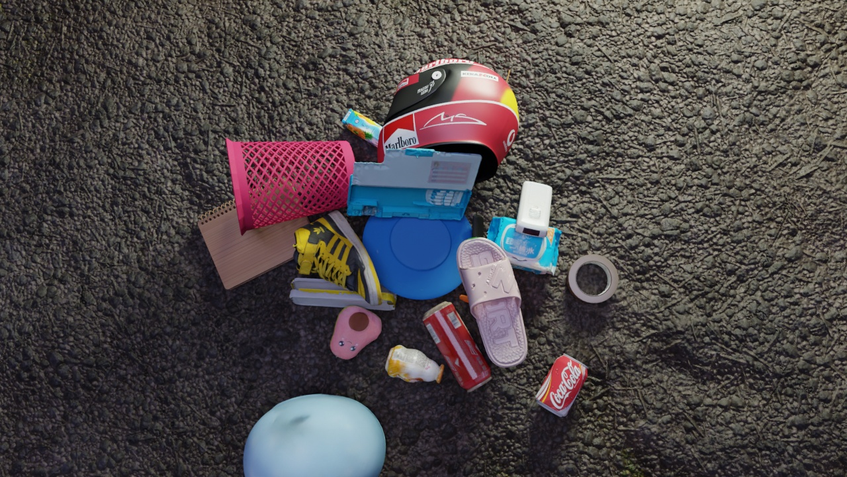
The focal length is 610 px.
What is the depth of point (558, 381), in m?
1.10
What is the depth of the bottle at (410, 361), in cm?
116.3
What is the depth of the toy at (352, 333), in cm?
118.6
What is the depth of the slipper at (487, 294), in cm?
107.1
